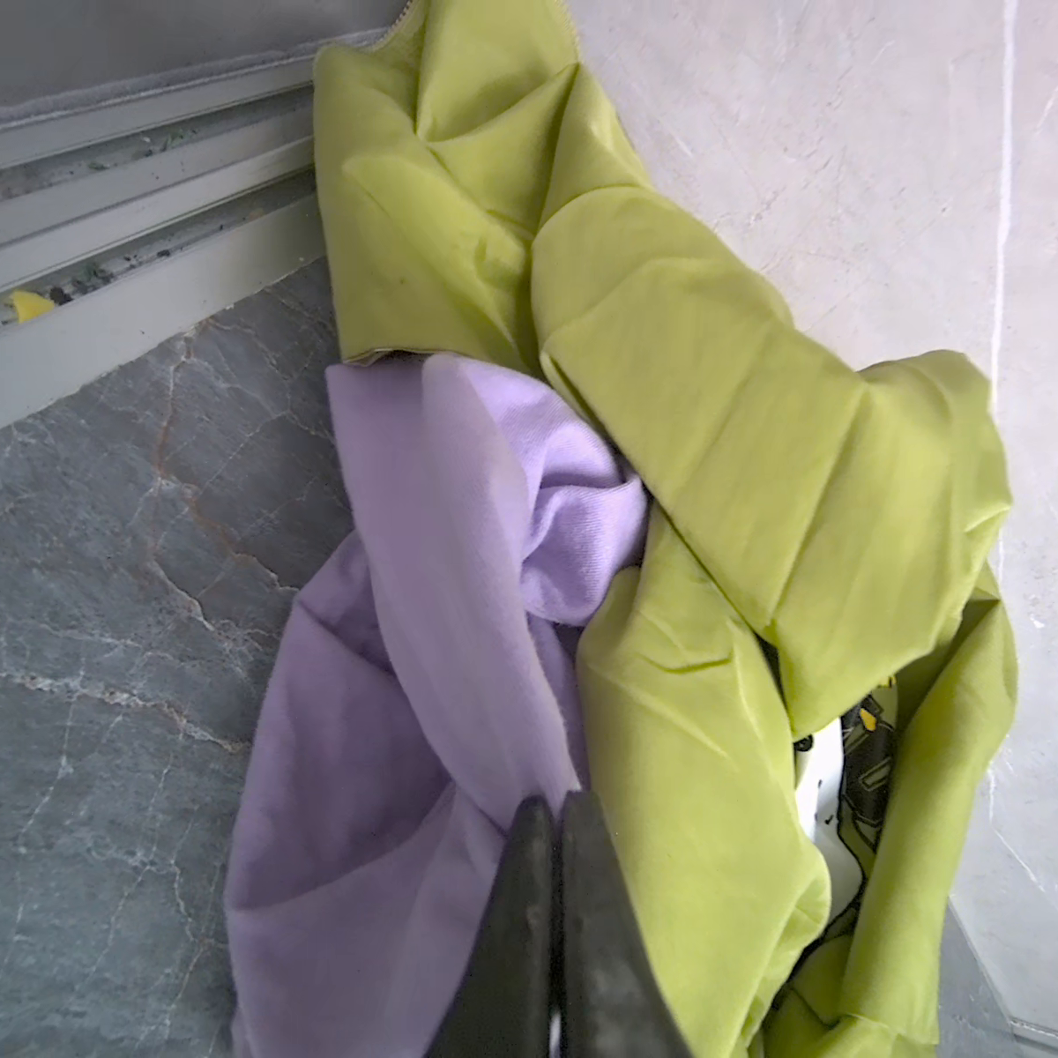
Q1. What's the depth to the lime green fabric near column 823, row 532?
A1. 168 mm

